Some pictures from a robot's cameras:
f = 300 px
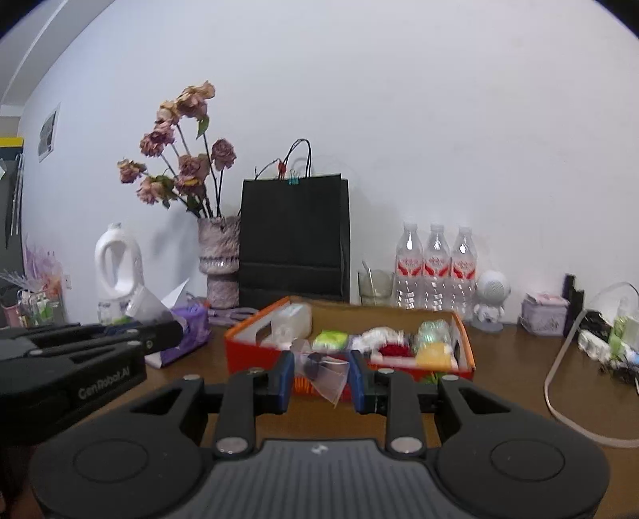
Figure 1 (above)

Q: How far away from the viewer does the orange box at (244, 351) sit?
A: about 38.3 cm
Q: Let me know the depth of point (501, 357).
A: about 46.1 cm
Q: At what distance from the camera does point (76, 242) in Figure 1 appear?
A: about 112.7 cm
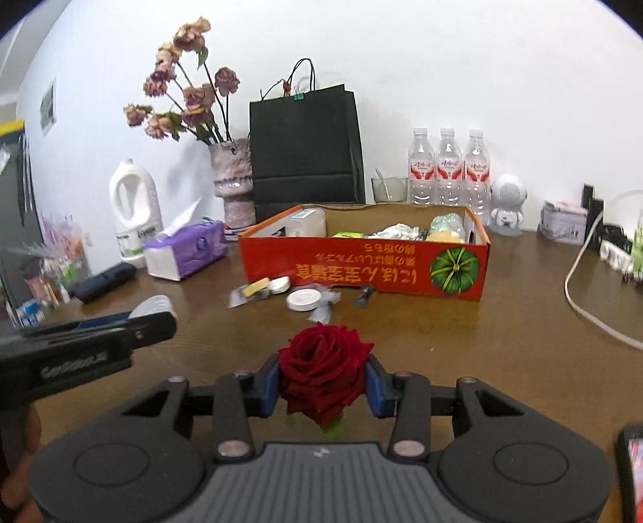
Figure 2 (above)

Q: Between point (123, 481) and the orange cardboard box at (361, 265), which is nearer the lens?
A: point (123, 481)
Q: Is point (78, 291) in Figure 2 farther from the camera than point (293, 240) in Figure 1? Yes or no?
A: no
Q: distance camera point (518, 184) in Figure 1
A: about 56.2 cm
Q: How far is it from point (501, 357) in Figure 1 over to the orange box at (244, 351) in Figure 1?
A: about 44.3 cm
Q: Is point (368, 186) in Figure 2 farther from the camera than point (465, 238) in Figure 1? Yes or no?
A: yes
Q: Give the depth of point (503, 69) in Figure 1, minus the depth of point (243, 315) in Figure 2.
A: 14.1 cm
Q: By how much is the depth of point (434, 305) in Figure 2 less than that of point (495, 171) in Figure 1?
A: 24.6 cm
